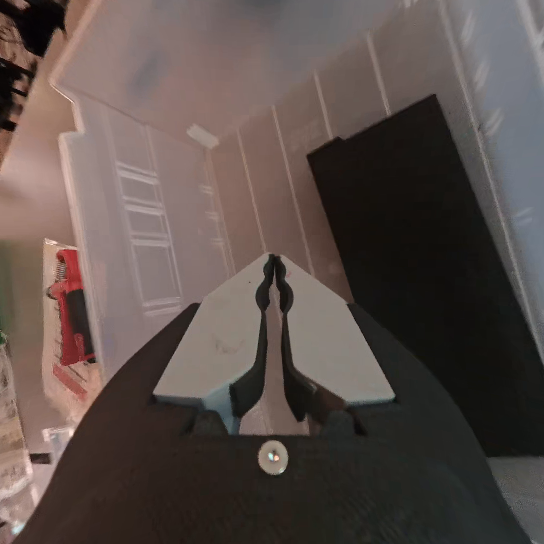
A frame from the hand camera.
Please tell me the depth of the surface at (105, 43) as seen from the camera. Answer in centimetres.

14.1

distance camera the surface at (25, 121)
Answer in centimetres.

45.9

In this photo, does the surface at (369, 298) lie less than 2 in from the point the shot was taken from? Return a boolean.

False

